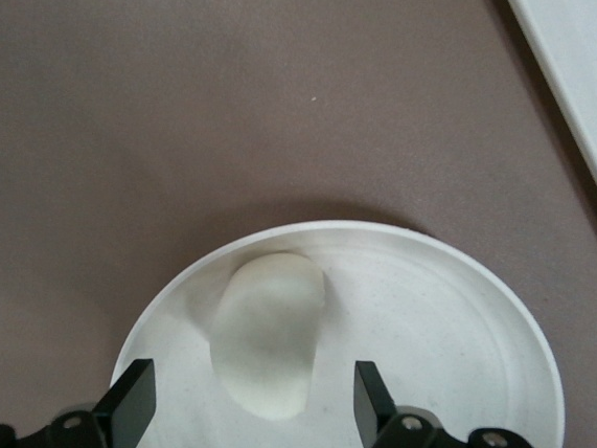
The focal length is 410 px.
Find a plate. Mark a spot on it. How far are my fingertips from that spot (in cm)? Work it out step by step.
Where the fingertips would meet: at (253, 390), depth ≈ 16.4 cm
Plate: at (460, 352), depth ≈ 18.6 cm
Forward = object depth - fingertip depth = 18.6 - 16.4 = 2.2 cm
Right of the fingertips ≈ 9.4 cm
Down from the fingertips ≈ -0.9 cm
Straight-line distance = sqrt(forward^2 + right^2 + down^2) = sqrt(2.2^2 + 9.4^2 + (-0.9)^2) = 9.7 cm
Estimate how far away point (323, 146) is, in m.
0.170
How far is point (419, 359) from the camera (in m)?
0.189
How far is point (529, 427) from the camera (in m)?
0.186
